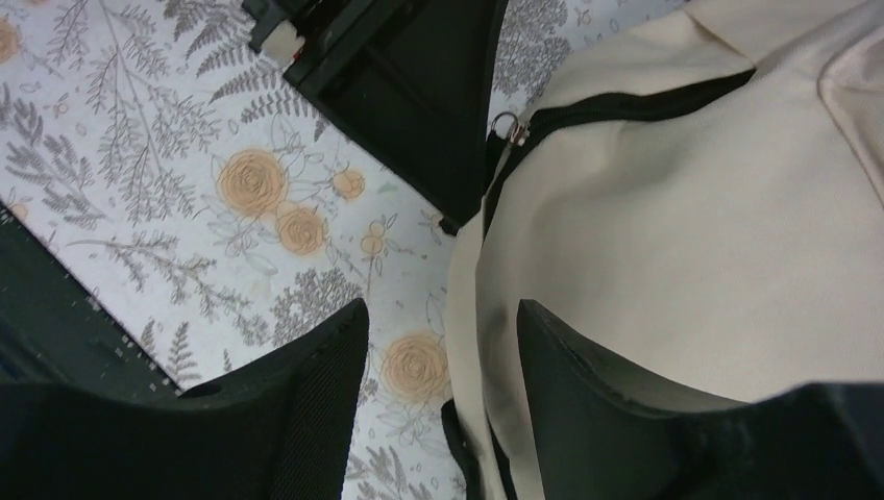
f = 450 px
<question>how far is the beige fabric at x=686, y=231 off the gripper centerline, left or right (centimeters)? No need to be exact. Digits only. Count left as positive.</question>
<answer>-10</answer>
<question>How deep is the beige fabric at x=686, y=231 relative to the fingertips, in the gripper's pointing direction (centimeters)? No need to be exact. Digits only.</question>
<answer>4</answer>
